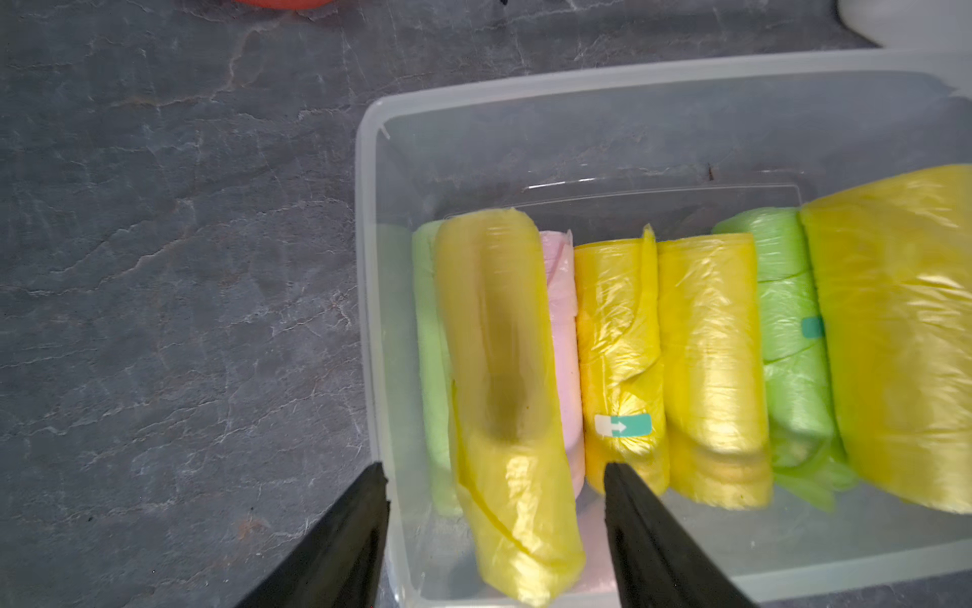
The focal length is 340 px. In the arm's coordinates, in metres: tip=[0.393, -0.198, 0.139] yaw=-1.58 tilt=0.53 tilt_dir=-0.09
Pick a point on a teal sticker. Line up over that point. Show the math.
Teal sticker: pixel (609, 425)
Going straight down, the gripper lands at: (487, 443)
Gap right in the image ≈ 0.065 m
Gap up in the image ≈ -0.008 m, ignoring height (the point only appears above the landing spot because of the viewpoint)
Image right, in the arm's axes = (cos(yaw), sin(yaw)) = (cos(-1.58), sin(-1.58)) = (-0.009, -1.000)
Image up, in the arm's axes = (-sin(yaw), cos(yaw)) = (1.000, -0.009)
Move = gap right × image right + gap up × image up = 0.065 × (-0.009, -1.000) + (-0.008) × (1.000, -0.009) = (-0.009, -0.065) m
Goal = tip + move = (0.393, -0.198) + (-0.009, -0.065) = (0.384, -0.263) m
Distance to move = √((-0.009)² + (-0.065)²) = 0.066 m
Lined up before the move (within 0.02 m)? 0.066 ≥ 0.02, so no
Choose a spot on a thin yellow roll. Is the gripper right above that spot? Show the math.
Thin yellow roll: pixel (706, 267)
Going straight down, the gripper lands at: (487, 443)
Gap right in the image ≈ 0.112 m
Gap up in the image ≈ 0.067 m
Image right, in the arm's axes = (cos(yaw), sin(yaw)) = (cos(-1.58), sin(-1.58)) = (-0.009, -1.000)
Image up, in the arm's axes = (-sin(yaw), cos(yaw)) = (1.000, -0.009)
Move = gap right × image right + gap up × image up = 0.112 × (-0.009, -1.000) + 0.067 × (1.000, -0.009) = (0.066, -0.113) m
Goal = tip + move = (0.393, -0.198) + (0.066, -0.113) = (0.459, -0.311) m
Distance to move = √(0.066² + (-0.113)²) = 0.131 m
Lined up (within 0.02 m)? 0.131 ≥ 0.02, so no
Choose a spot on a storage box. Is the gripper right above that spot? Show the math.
Storage box: pixel (680, 144)
Going straight down, the gripper lands at: (487, 443)
Gap right in the image ≈ 0.120 m
Gap up in the image ≈ 0.141 m
Image right, in the arm's axes = (cos(yaw), sin(yaw)) = (cos(-1.58), sin(-1.58)) = (-0.009, -1.000)
Image up, in the arm's axes = (-sin(yaw), cos(yaw)) = (1.000, -0.009)
Move = gap right × image right + gap up × image up = 0.120 × (-0.009, -1.000) + 0.141 × (1.000, -0.009) = (0.140, -0.121) m
Goal = tip + move = (0.393, -0.198) + (0.140, -0.121) = (0.533, -0.319) m
Distance to move = √(0.140² + (-0.121)²) = 0.185 m
Lined up (within 0.02 m)? 0.185 ≥ 0.02, so no
